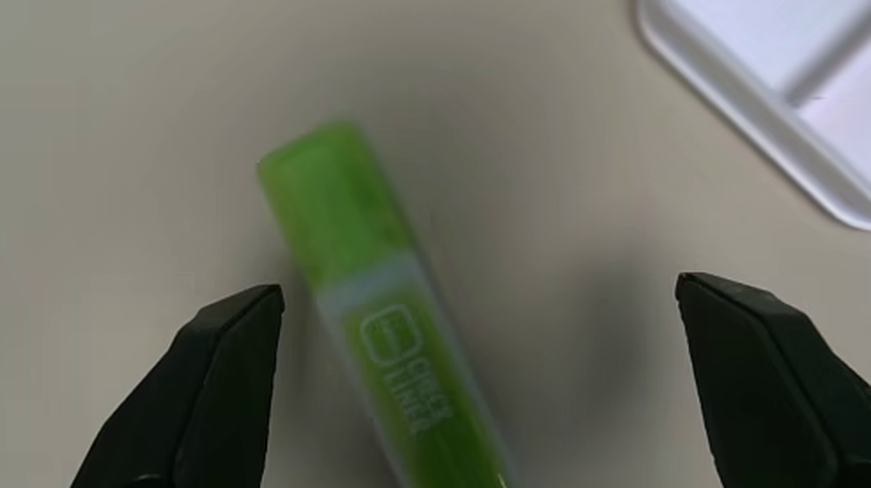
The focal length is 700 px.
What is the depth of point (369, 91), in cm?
17.0
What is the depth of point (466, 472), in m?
0.153
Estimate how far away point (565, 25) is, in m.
0.167
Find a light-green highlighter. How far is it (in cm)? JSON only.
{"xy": [393, 409], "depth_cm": 15.6}
